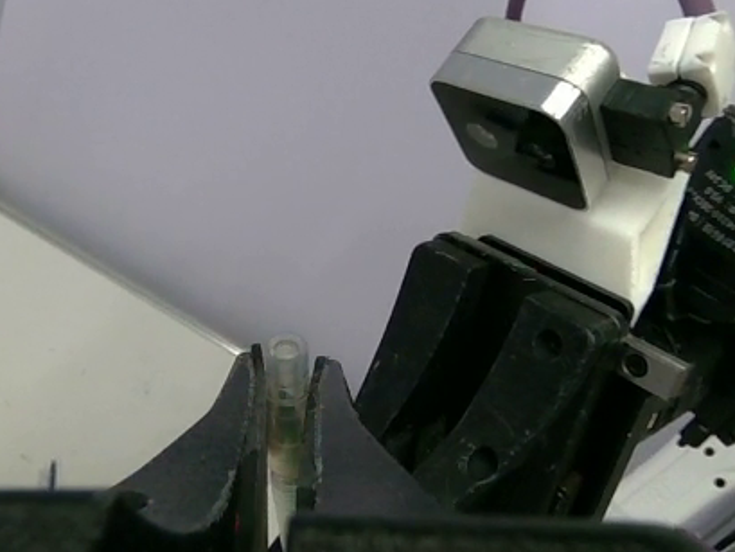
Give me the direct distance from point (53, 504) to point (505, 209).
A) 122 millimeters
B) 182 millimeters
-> B)
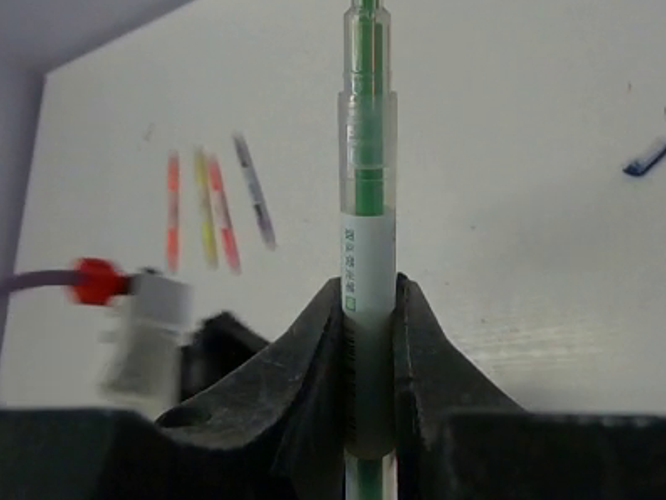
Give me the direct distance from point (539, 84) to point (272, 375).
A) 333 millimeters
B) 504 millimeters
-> B)
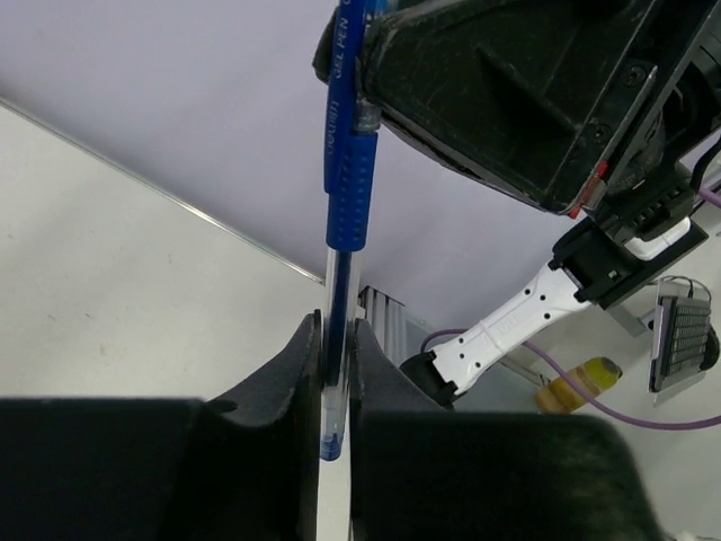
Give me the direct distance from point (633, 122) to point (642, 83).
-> 12 millimeters.
